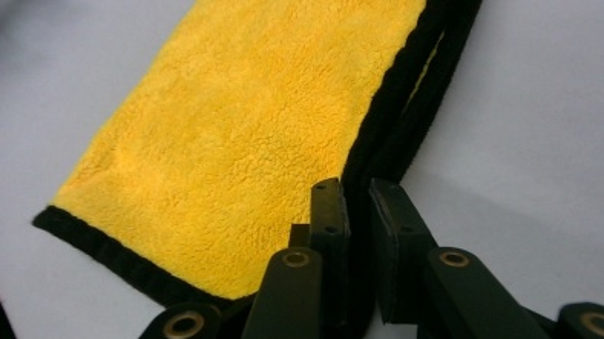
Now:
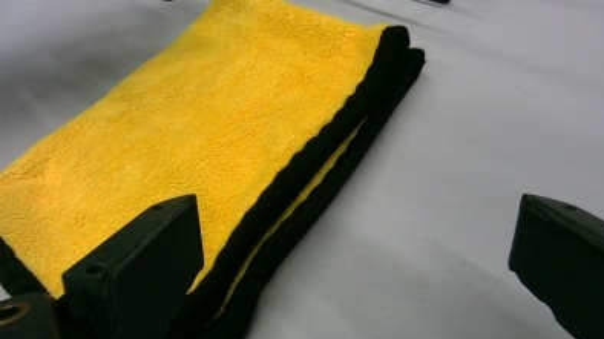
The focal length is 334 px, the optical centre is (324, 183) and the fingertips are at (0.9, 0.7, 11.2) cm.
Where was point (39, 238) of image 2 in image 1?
[137, 225]
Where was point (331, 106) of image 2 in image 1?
[410, 13]
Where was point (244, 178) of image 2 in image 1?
[336, 118]
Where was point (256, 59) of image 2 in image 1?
out of view
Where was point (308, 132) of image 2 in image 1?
[394, 46]
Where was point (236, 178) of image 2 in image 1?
[327, 120]
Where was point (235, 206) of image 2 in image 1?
[338, 149]
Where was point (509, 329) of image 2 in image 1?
out of view
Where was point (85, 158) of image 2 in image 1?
[151, 137]
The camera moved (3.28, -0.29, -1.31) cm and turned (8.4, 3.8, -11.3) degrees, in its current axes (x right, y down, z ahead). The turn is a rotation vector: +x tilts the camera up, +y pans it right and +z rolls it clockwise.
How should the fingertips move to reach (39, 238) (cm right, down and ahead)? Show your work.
In image 1: (137, 225)
Lens distortion: small
Without the rotation = (137, 225) rotated by (-8.4, -3.8, 11.3) degrees = (92, 236)
Disparity in x = 92 - 39 = 53 px
Pixels from centre = 92 - 324 = -232 px
Depth = (focal length * move right - pixels from centre * move ahead) / disparity = (334 * 3.28 - (-232) * (-1.31)) / 53 = (1095.52 - 303.92) / 53 = 791.6 / 53 = 14.9 cm
Right of the camera = (x - centre x) * depth / focal length = (39 - 324) * 14.9 / 334 = -12.7 cm
Down from the camera = (y - centre y) * depth / focal length = (238 - 183) * 14.9 / 334 = 2.5 cm
Offset = (right, down, depth) - fingertips = (-12.7, 2.5, 14.9) - (0.9, 0.7, 11.2) = (-13.6, 1.8, 3.7) cm
Between the fingers? no
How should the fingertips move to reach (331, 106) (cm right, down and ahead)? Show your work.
In image 1: (410, 13)
Lens distortion: small
Without the rotation = (410, 13) rotated by (-8.4, -3.8, 11.3) degrees = (407, 89)
Disparity in x = 407 - 331 = 76 px
Pixels from centre = 407 - 324 = 83 px
Depth = (focal length * move right - pixels from centre * move ahead) / disparity = (334 * 3.28 - 83 * (-1.31)) / 76 = (1095.52 - (-108.73)) / 76 = 1204.25 / 76 = 15.8 cm
Right of the camera = (x - centre x) * depth / focal length = (331 - 324) * 15.8 / 334 = 0.3 cm
Down from the camera = (y - centre y) * depth / focal length = (106 - 183) * 15.8 / 334 = -3.6 cm
Offset = (right, down, depth) - fingertips = (0.3, -3.6, 15.8) - (0.9, 0.7, 11.2) = (-0.6, -4.3, 4.6) cm
Between the fingers? no
